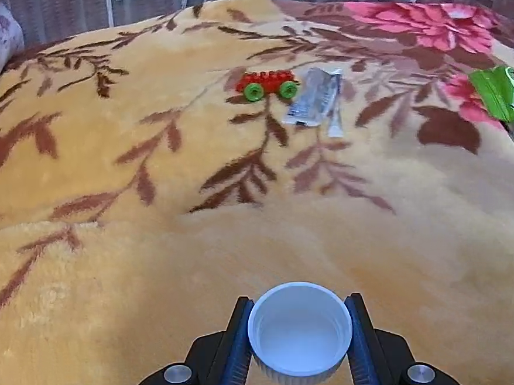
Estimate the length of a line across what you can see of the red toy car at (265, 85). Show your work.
Real span ≈ 6.7 cm
Endpoints: (236, 87), (298, 84)
Apparent span = sqrt((298 - 236)^2 + (87 - 84)^2) = 62 px
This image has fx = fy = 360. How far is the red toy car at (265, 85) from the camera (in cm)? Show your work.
Depth = focal length * real span / apparent span = 360 * 6.7 / 62 = 38.9 cm
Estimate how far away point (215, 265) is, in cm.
21.6
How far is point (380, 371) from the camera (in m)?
0.081
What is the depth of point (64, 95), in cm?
33.6
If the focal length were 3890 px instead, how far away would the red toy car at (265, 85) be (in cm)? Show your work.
Depth = focal length * real span / apparent span = 3890 * 6.7 / 62 = 420.4 cm
